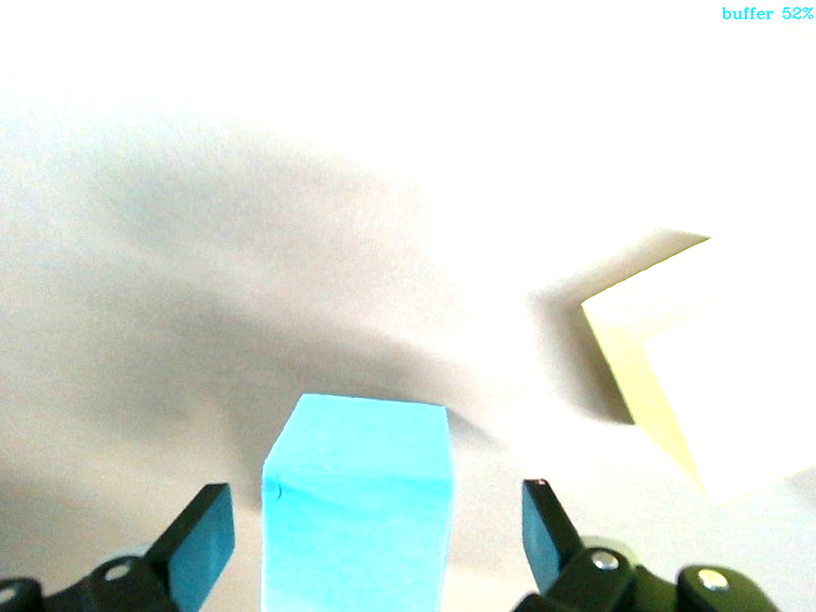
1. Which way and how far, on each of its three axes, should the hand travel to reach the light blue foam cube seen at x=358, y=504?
Left: 0.6 cm, down: 0.1 cm and back: 0.8 cm
